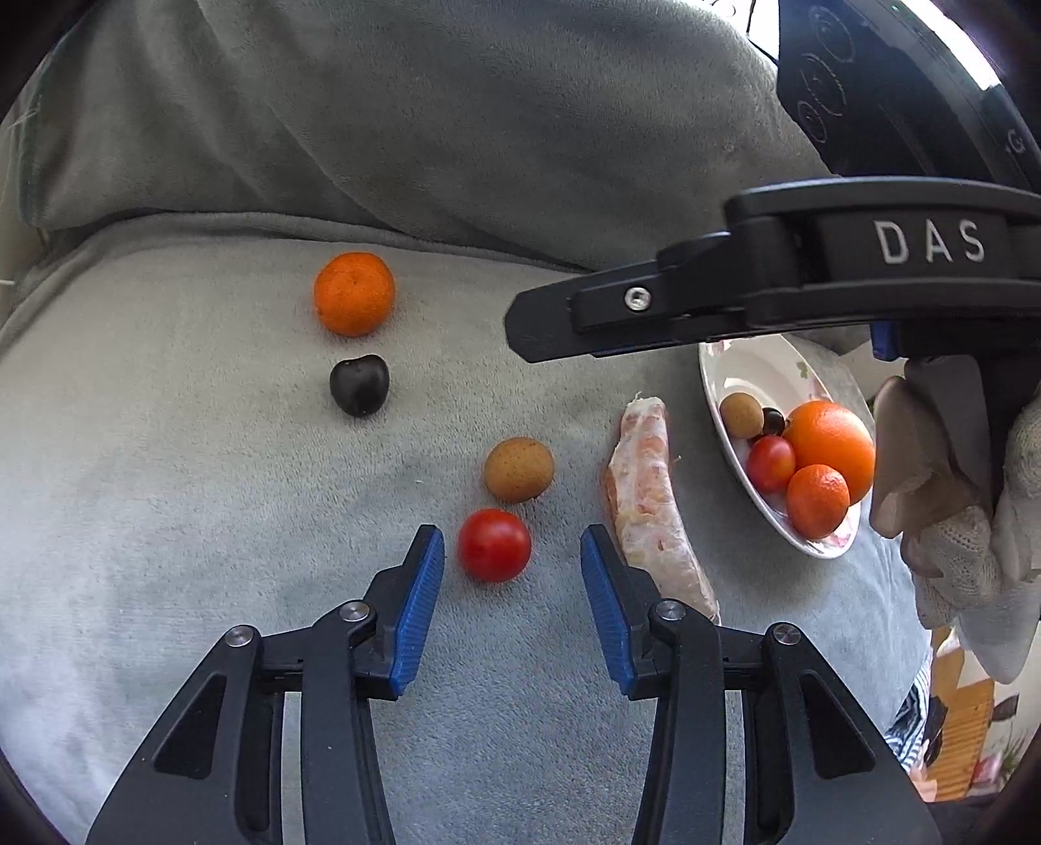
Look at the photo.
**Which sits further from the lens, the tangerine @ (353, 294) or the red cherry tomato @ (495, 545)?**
tangerine

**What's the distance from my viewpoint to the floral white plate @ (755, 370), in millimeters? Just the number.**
258

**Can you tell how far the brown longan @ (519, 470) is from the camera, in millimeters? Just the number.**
142

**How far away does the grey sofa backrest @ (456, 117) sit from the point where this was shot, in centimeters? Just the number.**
14.3

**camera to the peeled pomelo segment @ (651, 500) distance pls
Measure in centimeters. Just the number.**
15.3

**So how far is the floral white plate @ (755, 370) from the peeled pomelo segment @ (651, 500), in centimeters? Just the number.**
17.7

